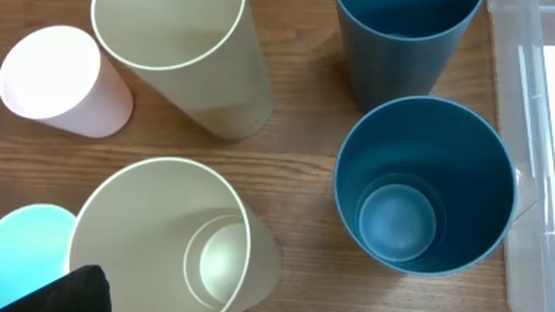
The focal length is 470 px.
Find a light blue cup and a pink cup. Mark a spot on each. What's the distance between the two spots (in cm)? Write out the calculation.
Light blue cup: pixel (25, 244), depth ~ 33.6 cm
Pink cup: pixel (63, 89), depth ~ 36.8 cm
Gap across the image ~ 11.4 cm
Depth gap = 36.8 - 33.6 = 3.2 cm
Straight-line distance = sqrt(gap across the image**2 + depth gap**2) = sqrt(11.4**2 + 3.2**2) = 11.8 cm
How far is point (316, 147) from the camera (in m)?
0.412
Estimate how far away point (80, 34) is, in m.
0.364
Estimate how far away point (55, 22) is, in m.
0.461
